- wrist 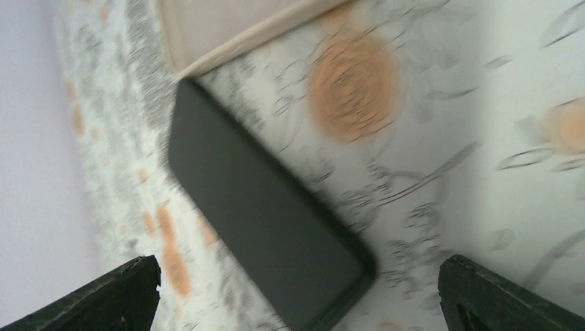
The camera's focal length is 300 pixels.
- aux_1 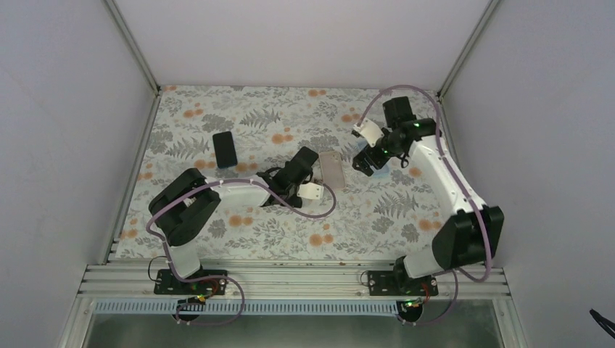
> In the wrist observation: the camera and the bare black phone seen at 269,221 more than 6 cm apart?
Yes.
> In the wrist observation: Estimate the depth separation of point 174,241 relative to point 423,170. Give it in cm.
14.0 cm.
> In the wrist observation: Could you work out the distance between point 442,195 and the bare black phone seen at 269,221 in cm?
7.8 cm.
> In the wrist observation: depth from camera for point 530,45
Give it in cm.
7.2 cm.
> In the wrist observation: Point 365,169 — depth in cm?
10.9 cm.
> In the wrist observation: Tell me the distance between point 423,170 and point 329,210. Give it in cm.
4.3 cm.
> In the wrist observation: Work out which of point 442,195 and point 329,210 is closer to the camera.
Point 442,195.
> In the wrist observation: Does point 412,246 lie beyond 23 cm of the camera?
No.
